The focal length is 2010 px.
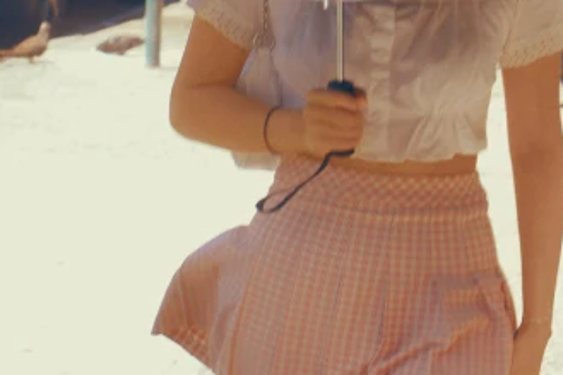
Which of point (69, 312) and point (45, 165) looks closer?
point (69, 312)

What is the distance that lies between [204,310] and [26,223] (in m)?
4.26

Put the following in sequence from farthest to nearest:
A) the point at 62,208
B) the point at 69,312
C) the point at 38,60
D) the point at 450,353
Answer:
1. the point at 38,60
2. the point at 62,208
3. the point at 69,312
4. the point at 450,353

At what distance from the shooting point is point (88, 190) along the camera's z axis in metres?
7.89

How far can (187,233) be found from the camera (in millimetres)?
7305

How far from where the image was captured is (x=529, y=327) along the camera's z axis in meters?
3.00

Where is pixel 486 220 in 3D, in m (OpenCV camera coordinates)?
(0.31, 0.05, 3.03)

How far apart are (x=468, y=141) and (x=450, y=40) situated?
0.49 ft

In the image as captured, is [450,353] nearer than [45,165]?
Yes

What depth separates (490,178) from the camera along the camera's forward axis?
846cm

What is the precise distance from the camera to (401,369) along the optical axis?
9.36ft

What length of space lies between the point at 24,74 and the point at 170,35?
77.6 inches

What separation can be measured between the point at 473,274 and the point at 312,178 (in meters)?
0.27

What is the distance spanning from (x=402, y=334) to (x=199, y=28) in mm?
559

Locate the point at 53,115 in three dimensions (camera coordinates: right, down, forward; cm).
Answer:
(-105, -33, 932)

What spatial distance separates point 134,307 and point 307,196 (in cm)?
351

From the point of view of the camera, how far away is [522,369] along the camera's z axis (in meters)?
2.99

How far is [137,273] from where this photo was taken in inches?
266

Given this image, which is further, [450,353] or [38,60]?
[38,60]

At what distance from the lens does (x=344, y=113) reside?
2.79 metres

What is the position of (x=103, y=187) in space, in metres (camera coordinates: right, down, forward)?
(-0.70, 0.00, 7.96)

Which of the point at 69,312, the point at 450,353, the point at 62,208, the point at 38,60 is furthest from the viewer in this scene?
the point at 38,60

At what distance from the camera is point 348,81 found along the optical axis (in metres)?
2.84
